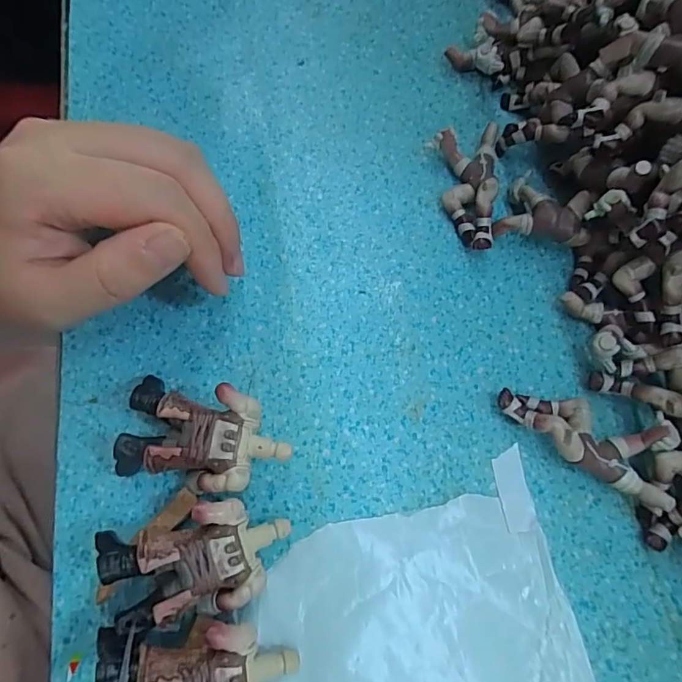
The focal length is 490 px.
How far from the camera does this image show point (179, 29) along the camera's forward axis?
0.265 m

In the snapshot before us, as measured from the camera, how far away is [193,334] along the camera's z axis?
0.682 feet

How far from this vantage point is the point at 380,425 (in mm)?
195

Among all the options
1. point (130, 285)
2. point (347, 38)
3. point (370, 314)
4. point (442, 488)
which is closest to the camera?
point (130, 285)

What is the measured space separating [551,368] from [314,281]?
10.7 centimetres

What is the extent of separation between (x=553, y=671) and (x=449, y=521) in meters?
0.057

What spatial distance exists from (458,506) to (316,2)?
27.3cm

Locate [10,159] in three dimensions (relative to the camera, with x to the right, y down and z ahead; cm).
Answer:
(-10.1, -5.5, 15.0)

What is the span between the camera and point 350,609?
17.0 cm

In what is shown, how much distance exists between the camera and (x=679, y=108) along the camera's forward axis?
17.7 centimetres

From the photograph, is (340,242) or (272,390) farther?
(340,242)

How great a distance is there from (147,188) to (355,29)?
0.178m

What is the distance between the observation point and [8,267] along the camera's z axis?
0.164m

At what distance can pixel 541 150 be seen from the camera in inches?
9.46

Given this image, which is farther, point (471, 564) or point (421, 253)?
point (421, 253)

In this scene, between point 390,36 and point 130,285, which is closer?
point 130,285

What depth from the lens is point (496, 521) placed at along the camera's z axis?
0.182 metres

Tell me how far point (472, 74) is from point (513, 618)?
0.829 feet

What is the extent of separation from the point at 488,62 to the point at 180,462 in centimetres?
22.7

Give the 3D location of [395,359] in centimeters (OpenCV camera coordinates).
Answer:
(2.3, 0.8, 20.5)

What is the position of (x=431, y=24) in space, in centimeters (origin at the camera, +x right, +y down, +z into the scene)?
(5.0, -17.5, 27.2)

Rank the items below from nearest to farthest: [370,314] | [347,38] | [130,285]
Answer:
1. [130,285]
2. [370,314]
3. [347,38]

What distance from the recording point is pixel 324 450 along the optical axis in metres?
0.190
